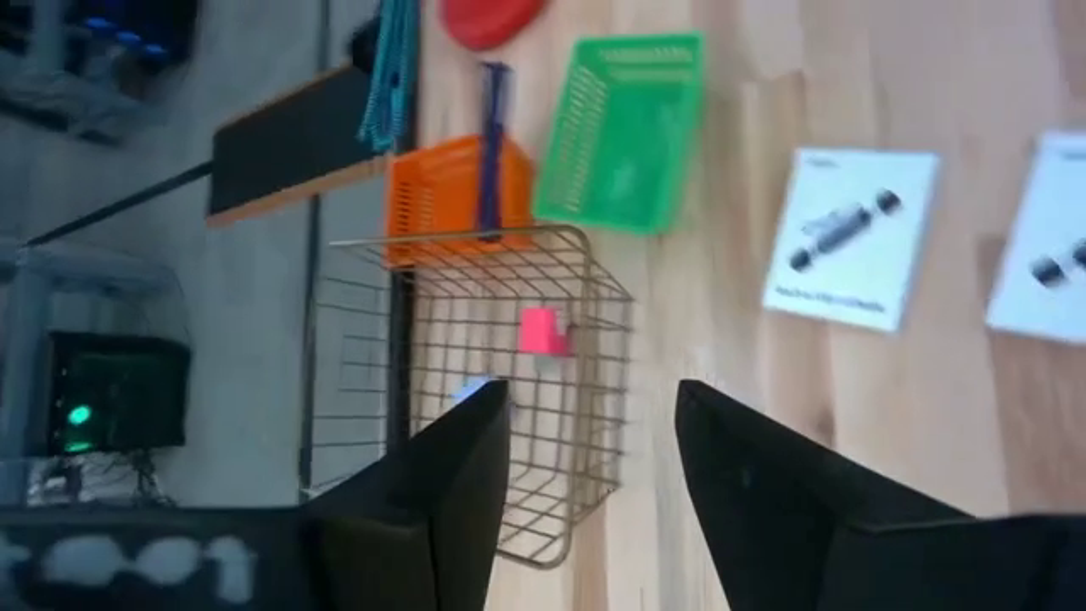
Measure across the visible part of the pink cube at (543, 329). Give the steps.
Actual size ≈ 3.9 cm
Edges: (543, 308), (543, 353)
Size in the image = 353 - 308 = 45 px
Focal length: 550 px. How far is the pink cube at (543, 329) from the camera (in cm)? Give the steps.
Depth = focal length × actual size / size in the image = 550 × 3.9 / 45 = 47.7 cm
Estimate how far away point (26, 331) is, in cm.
231.7
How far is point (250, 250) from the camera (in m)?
2.41
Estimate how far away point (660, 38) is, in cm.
41.3
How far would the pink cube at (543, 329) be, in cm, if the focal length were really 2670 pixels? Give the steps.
Depth = focal length × actual size / size in the image = 2670 × 3.9 / 45 = 231.4 cm
